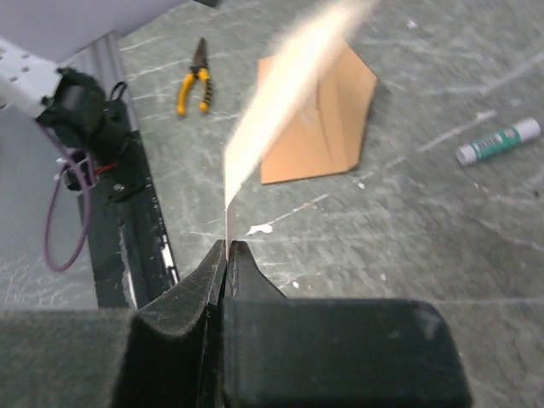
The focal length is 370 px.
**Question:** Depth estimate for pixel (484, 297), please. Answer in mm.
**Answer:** 375 millimetres

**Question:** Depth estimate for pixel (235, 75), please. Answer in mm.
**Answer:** 583 millimetres

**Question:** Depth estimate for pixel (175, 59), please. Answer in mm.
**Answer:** 637 millimetres

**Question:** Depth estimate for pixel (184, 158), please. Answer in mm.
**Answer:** 544 millimetres

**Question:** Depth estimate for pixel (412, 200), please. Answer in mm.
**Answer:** 431 millimetres

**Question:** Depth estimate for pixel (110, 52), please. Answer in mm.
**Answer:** 694 millimetres

